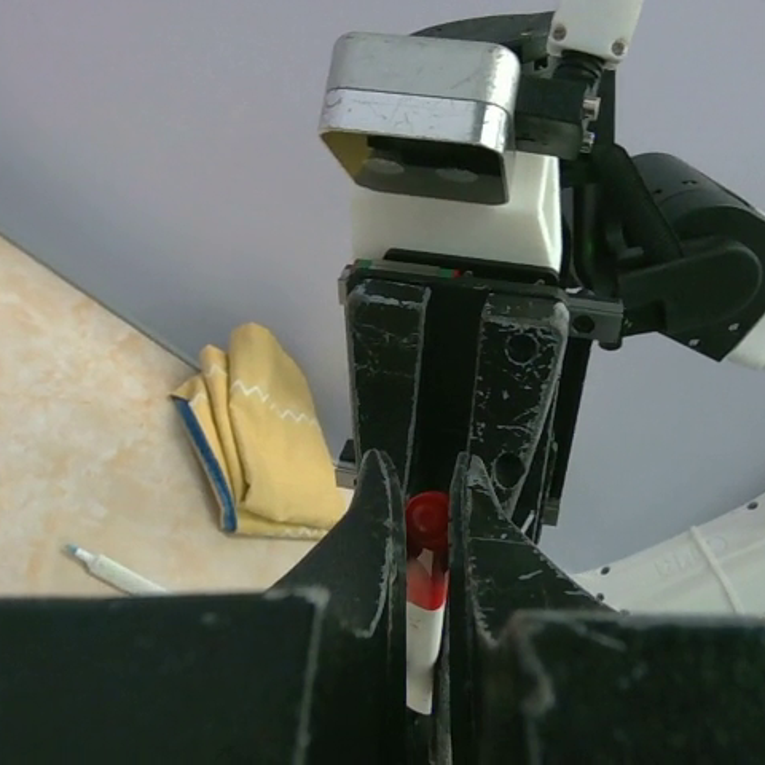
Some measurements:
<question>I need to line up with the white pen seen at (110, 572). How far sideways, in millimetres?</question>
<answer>left: 208 millimetres</answer>
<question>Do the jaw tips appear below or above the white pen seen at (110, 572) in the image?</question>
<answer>above</answer>
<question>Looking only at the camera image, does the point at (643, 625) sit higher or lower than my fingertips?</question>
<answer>lower</answer>
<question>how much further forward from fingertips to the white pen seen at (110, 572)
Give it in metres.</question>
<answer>0.109 metres</answer>
